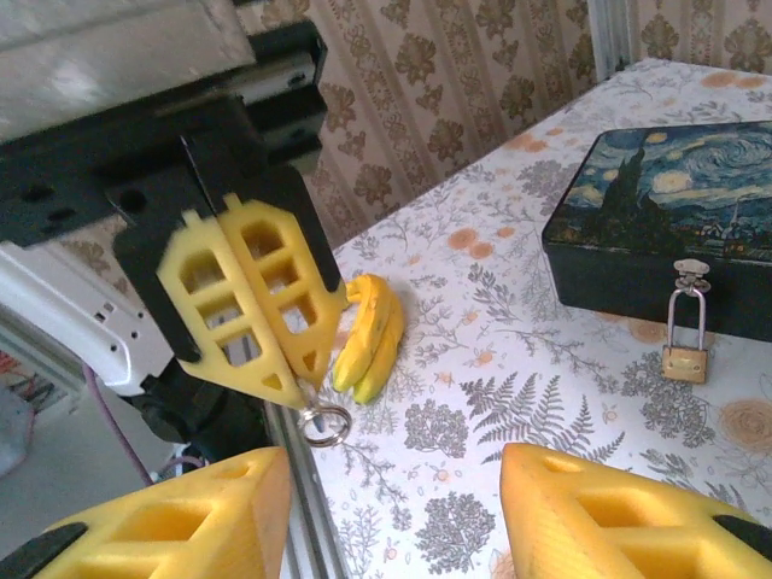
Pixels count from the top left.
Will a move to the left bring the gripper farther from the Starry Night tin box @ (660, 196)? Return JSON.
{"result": true}
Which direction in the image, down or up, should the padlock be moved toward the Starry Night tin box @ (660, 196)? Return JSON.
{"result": "up"}
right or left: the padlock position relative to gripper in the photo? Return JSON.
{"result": "right"}
